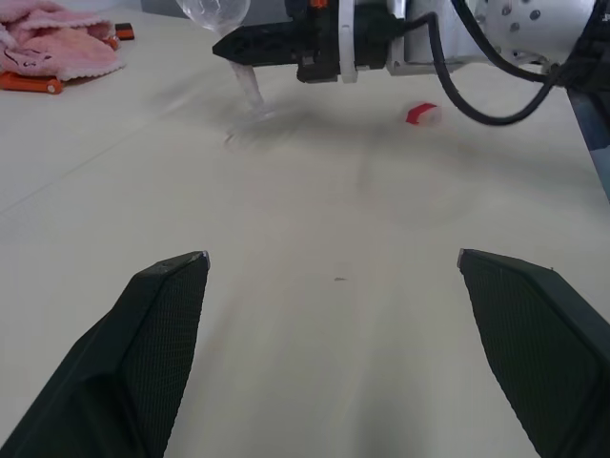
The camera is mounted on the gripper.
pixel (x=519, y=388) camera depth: 7.5cm
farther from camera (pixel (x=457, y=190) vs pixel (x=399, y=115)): pixel (x=399, y=115)
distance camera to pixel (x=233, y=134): 36.0cm
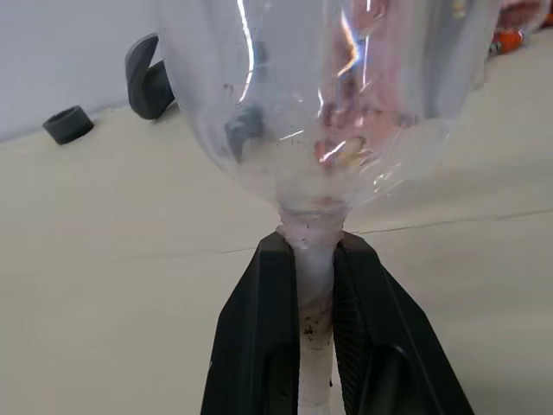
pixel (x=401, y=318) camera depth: 6.4cm
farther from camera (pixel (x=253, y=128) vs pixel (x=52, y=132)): pixel (x=52, y=132)
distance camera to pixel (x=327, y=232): 7.9cm
